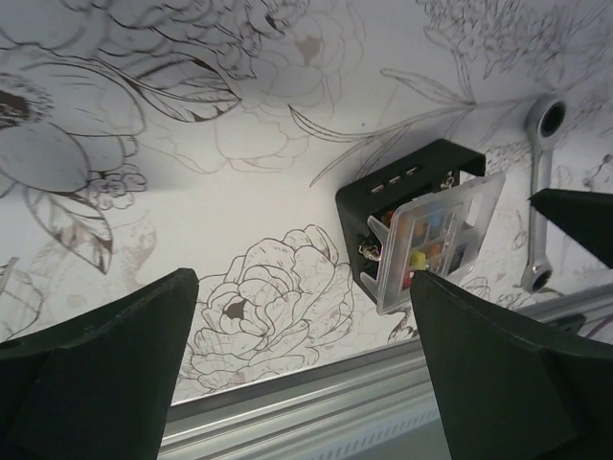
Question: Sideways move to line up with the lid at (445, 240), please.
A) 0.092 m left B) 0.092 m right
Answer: B

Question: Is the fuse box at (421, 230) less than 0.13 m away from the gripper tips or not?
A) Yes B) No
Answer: A

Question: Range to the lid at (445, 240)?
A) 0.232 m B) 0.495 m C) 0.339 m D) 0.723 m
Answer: A

